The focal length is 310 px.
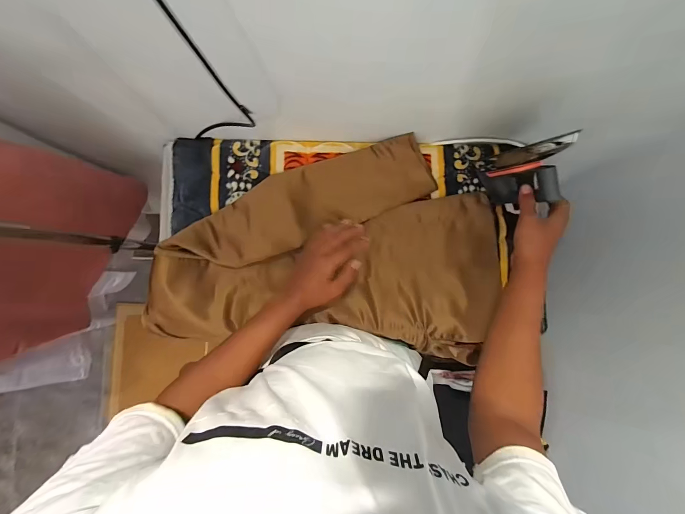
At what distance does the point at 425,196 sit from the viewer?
0.651m

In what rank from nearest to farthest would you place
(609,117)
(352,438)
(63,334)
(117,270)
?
(352,438), (609,117), (63,334), (117,270)

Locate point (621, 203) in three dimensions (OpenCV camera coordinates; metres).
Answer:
(0.498, -0.095, 0.549)

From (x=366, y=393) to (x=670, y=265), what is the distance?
491 mm

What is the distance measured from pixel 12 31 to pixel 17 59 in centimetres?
3.9

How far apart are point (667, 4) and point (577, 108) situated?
17.4cm

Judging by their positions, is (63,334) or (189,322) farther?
(63,334)

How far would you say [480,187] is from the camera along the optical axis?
653mm

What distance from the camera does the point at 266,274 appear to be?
63.6 cm

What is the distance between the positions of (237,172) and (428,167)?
40.3 cm

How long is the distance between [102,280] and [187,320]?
47.6 cm

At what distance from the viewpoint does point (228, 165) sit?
66.2cm

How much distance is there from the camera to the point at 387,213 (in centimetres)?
64.8

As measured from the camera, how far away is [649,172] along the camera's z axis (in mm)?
505

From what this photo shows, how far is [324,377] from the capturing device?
35.9 cm

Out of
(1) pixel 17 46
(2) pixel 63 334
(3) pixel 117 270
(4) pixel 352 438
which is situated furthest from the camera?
(3) pixel 117 270

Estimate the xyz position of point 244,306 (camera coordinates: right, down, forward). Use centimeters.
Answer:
(-19.9, 10.0, 62.6)

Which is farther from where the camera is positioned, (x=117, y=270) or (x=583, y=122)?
(x=117, y=270)

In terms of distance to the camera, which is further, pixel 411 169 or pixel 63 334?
pixel 63 334

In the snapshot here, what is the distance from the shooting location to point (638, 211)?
0.517 m

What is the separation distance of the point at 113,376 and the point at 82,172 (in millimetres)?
1436

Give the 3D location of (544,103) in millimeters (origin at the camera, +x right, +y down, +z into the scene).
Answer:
(449, -340, 683)

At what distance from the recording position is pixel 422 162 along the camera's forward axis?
0.646 meters
